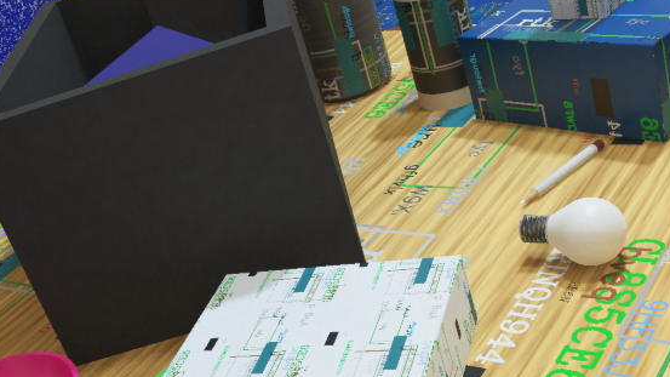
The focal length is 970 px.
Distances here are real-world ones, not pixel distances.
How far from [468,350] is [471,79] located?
0.29m

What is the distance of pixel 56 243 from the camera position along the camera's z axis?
575 millimetres

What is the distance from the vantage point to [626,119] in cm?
67.0

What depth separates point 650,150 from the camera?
2.145 ft

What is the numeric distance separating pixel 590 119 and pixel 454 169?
0.324 ft

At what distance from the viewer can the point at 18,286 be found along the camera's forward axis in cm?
74.0

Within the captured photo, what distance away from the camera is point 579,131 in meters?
0.70

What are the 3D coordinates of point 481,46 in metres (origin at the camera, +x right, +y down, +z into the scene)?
(0.108, -0.105, 0.731)

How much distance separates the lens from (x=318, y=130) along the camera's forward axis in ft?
1.84

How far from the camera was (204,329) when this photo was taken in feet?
1.73

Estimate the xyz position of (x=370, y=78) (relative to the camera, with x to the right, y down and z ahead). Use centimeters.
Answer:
(3.1, -9.9, 87.7)

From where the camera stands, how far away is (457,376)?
49.1 cm

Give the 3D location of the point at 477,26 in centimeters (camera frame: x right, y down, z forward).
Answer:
(10.8, -12.3, 75.1)

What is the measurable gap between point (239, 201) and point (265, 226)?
23mm

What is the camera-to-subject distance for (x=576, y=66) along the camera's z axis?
2.223 feet

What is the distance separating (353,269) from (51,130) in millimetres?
189
